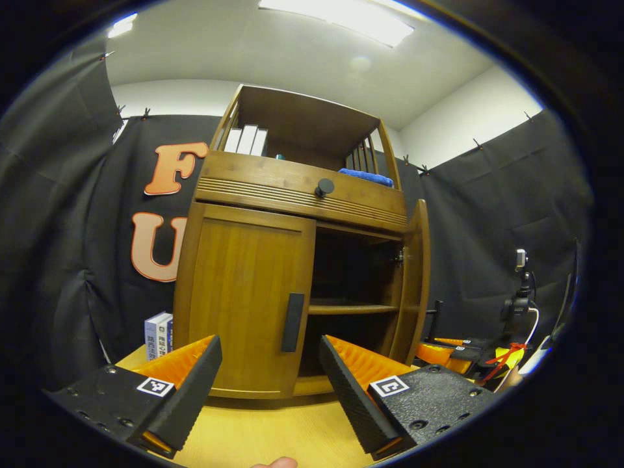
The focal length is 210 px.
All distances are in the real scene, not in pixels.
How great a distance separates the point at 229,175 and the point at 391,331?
0.645 meters

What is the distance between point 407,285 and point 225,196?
0.517 meters

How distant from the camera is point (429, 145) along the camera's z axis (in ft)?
5.431

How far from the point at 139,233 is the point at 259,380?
0.792m

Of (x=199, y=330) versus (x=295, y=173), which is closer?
(x=199, y=330)

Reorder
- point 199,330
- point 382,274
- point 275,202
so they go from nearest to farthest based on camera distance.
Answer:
1. point 199,330
2. point 275,202
3. point 382,274

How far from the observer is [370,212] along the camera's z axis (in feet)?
1.743

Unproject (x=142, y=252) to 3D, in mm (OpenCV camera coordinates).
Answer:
(-709, 89, 659)

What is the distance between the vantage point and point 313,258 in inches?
17.93

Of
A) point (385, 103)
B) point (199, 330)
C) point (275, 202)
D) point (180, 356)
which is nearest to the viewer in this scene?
point (180, 356)

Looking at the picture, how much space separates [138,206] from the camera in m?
0.659

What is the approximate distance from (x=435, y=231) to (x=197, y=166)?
139.9 cm

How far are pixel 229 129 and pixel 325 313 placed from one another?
2.257ft

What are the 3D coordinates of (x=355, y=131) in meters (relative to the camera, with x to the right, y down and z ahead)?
(0.217, -0.521, 0.829)

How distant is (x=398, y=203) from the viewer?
576 millimetres

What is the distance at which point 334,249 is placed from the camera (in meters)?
0.869

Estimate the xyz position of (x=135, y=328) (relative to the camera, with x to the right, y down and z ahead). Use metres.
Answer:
(-0.820, 0.532, 0.627)

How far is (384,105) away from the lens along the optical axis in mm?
1749

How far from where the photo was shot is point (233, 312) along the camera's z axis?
0.368 meters

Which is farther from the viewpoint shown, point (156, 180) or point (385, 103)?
point (385, 103)

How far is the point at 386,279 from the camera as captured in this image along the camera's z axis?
0.609 meters

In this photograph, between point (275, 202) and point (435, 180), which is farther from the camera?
point (435, 180)

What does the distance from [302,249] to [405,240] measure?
0.309 metres
